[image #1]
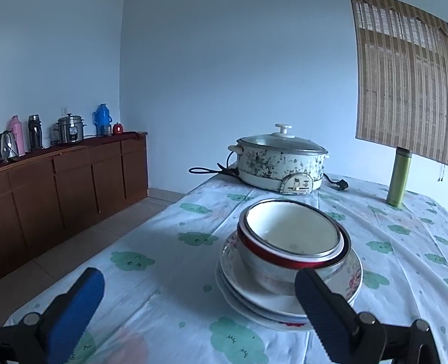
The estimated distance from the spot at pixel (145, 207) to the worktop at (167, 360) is 8 feet.
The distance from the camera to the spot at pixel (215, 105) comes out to 7 feet.
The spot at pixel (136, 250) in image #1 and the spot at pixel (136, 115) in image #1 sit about 8 feet from each other.
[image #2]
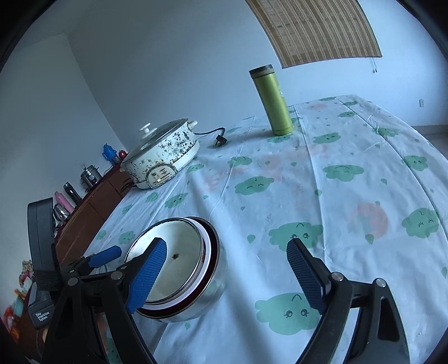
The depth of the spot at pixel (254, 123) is 2 feet.
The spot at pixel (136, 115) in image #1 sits 8 feet from the camera.
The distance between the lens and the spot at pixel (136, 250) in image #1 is 1 foot.
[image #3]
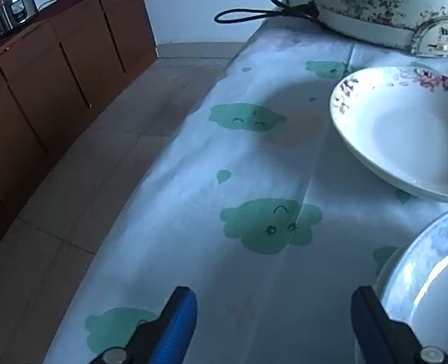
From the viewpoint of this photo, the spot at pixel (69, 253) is 4 feet away.
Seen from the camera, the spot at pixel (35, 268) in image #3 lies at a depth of 4 feet.
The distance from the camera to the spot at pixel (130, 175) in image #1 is 8 feet.
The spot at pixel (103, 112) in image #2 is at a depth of 7 feet.
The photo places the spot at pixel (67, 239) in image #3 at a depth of 4 feet.
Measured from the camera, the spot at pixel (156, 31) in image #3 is 7 feet away.
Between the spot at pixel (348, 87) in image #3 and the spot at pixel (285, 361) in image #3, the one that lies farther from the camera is the spot at pixel (348, 87) in image #3.
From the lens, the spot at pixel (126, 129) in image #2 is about 7 feet away.
